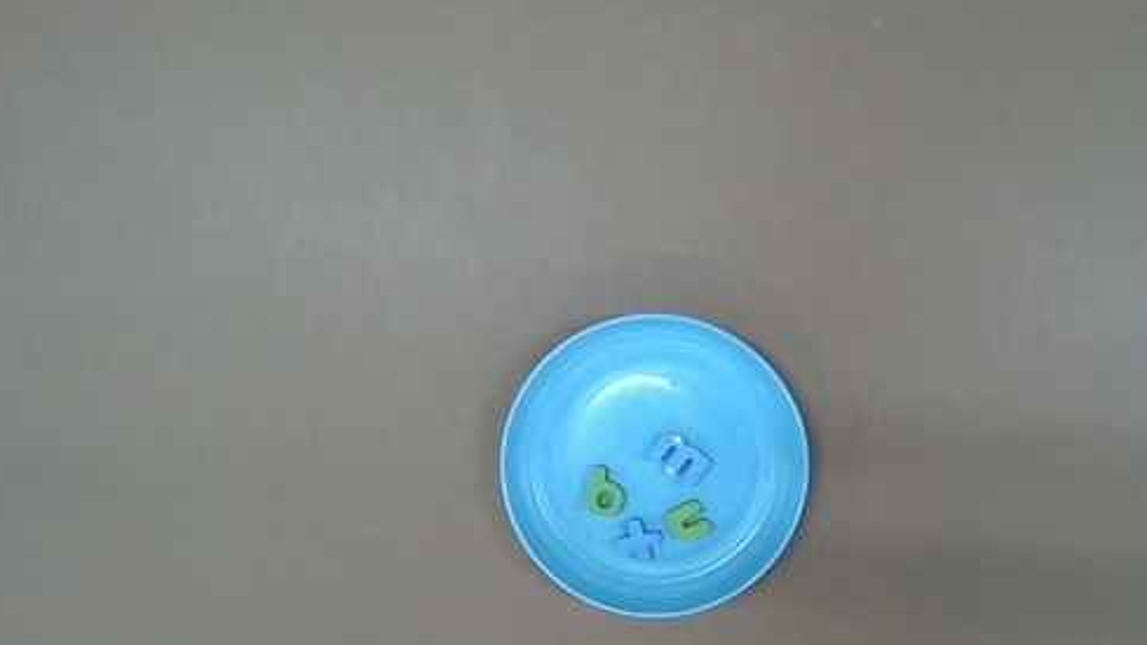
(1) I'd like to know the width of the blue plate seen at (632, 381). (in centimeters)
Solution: about 20.1 cm
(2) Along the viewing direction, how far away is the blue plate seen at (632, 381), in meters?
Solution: about 0.604 m
